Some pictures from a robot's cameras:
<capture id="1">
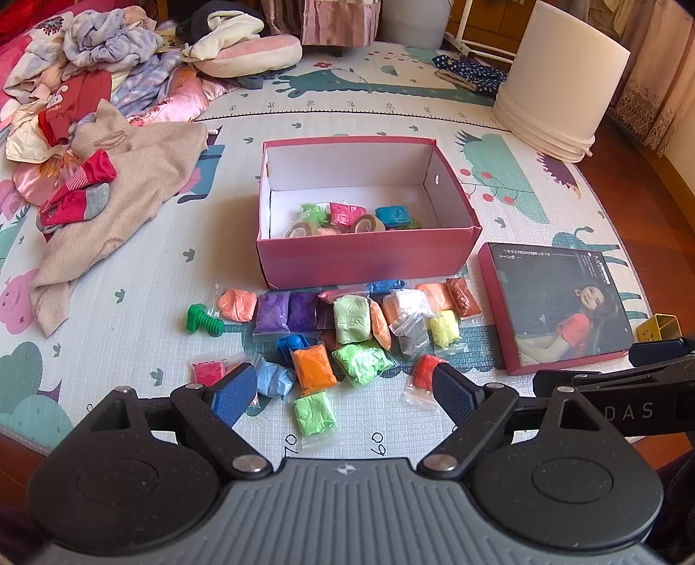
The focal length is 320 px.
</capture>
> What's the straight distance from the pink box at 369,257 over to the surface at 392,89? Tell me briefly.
Best guess: 26.4 inches.
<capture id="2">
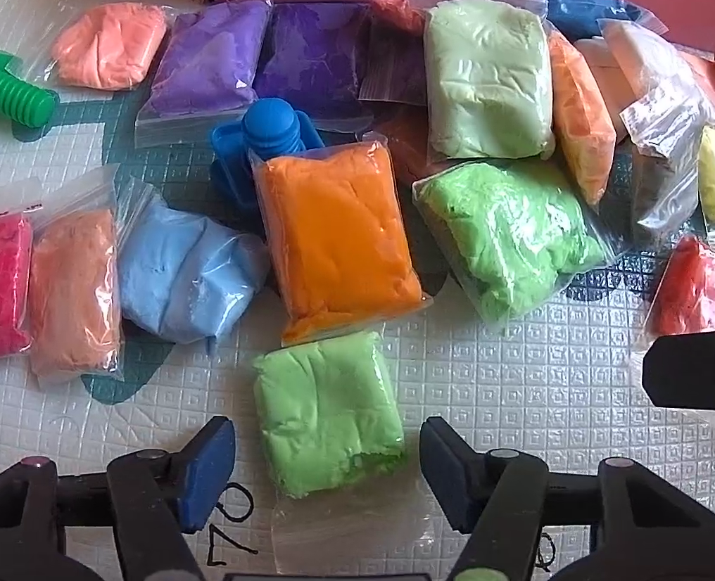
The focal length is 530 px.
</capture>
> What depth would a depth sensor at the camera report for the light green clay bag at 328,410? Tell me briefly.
Its depth is about 6.1 inches.
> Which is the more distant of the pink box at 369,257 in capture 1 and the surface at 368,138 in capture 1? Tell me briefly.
The surface at 368,138 in capture 1 is farther.
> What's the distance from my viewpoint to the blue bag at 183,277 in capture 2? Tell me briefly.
It's roughly 6.3 inches from the lens.
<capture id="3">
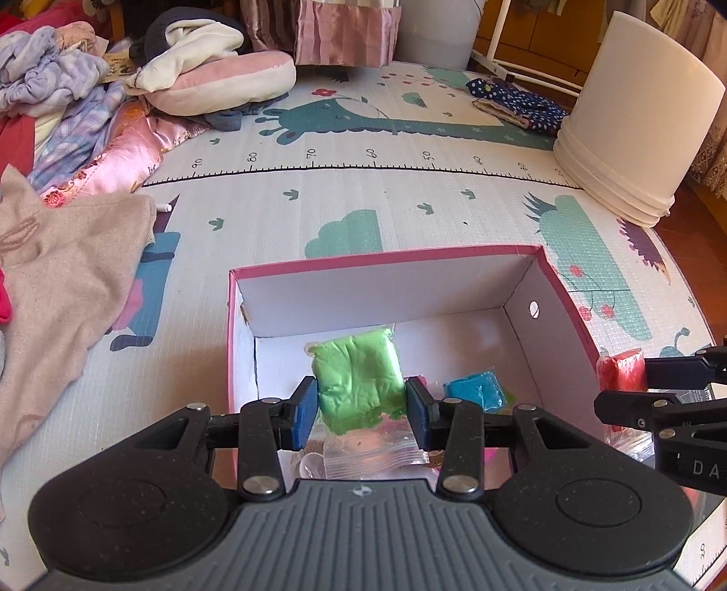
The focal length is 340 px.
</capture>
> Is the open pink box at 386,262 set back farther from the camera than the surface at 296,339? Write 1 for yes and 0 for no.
0
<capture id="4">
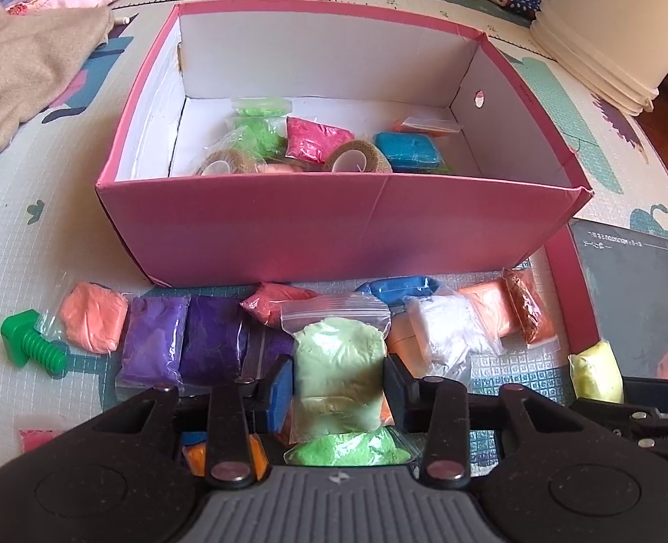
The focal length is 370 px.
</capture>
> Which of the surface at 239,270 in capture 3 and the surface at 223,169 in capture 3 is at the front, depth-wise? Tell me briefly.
Going with the surface at 239,270 in capture 3.
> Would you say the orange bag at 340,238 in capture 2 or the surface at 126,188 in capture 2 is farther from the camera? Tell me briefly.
The surface at 126,188 in capture 2, I'd say.
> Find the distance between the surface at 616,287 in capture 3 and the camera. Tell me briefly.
I'd estimate 16.7 inches.
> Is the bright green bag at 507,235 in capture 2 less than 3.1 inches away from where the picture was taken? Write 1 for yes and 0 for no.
0
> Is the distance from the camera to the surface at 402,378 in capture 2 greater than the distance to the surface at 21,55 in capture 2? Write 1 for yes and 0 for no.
0
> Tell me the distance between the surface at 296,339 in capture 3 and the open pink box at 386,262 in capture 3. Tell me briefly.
5.0 inches
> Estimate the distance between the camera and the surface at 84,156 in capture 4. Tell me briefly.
It's roughly 10.7 inches from the lens.
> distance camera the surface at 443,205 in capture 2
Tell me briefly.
6.3 inches from the camera.
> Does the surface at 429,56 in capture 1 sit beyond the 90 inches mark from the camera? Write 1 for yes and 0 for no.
0
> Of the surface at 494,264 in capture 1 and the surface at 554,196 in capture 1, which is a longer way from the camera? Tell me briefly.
The surface at 554,196 in capture 1, I'd say.
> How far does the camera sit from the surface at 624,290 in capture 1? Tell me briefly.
It's about 19.4 inches away.
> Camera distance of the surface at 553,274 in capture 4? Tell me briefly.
It's 11.3 inches away.
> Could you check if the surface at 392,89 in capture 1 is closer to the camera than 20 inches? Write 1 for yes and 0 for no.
0
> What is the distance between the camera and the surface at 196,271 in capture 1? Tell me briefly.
Its depth is about 18.1 inches.
